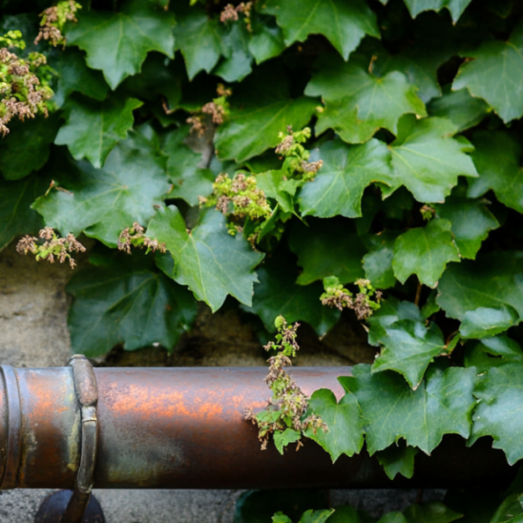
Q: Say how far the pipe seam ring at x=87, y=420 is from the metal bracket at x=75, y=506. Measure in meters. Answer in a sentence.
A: Going straight from the pipe seam ring at x=87, y=420 to the metal bracket at x=75, y=506 covers 0.090 m.
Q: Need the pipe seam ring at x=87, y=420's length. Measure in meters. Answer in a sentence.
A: Lengthwise, the pipe seam ring at x=87, y=420 comes in at around 0.110 m.
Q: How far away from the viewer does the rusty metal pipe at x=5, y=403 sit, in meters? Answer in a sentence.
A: In this image, the depth of the rusty metal pipe at x=5, y=403 is roughly 1.106 m.
